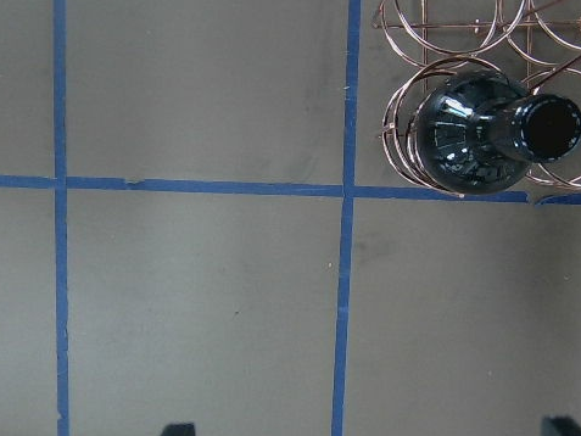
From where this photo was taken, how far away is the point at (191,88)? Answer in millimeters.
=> 477mm.
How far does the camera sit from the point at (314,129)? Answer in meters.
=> 0.475m.
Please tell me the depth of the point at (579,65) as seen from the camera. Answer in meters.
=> 0.456m.
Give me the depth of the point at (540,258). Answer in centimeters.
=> 47.5cm.
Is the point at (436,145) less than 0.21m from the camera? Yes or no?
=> No.
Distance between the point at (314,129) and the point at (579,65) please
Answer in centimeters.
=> 22.8cm.
